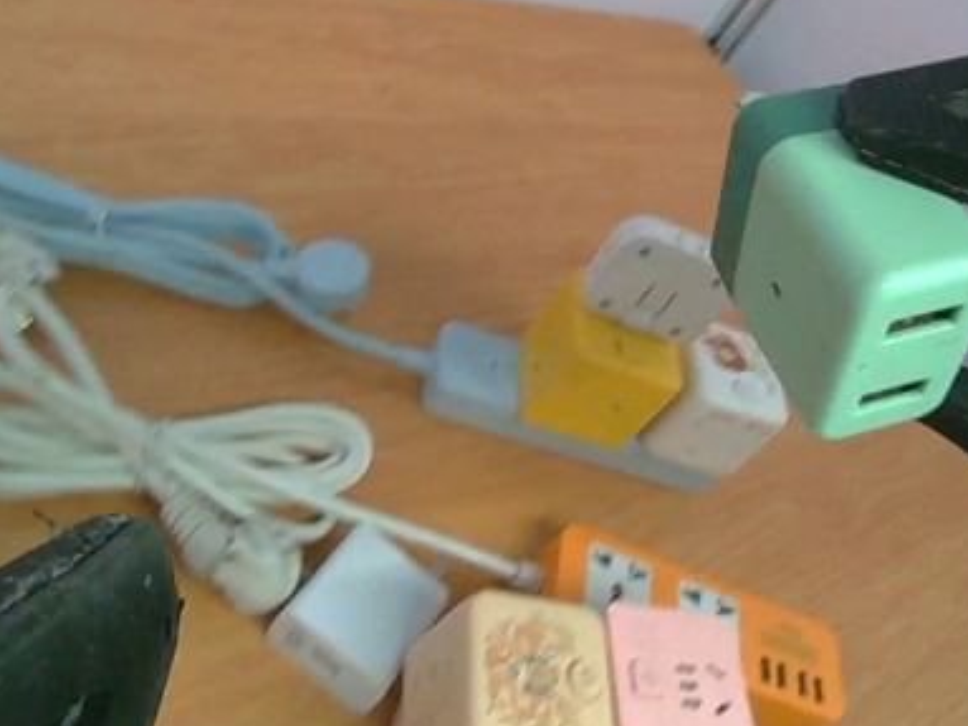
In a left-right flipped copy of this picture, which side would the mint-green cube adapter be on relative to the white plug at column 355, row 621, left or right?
left
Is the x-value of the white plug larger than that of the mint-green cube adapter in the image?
no
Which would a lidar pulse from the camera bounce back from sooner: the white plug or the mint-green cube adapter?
the mint-green cube adapter
